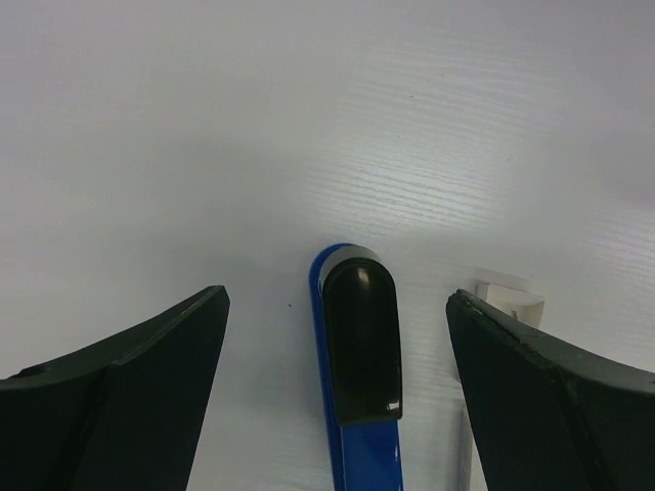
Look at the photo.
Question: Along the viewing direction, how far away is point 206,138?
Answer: 20.9 centimeters

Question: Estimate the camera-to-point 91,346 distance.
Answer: 9.0 centimeters

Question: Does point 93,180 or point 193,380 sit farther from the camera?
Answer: point 93,180

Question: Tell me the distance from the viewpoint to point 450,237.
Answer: 21.2 centimeters

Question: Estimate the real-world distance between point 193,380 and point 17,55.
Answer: 20.8 centimeters

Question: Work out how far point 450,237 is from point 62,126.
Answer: 21.1 centimeters

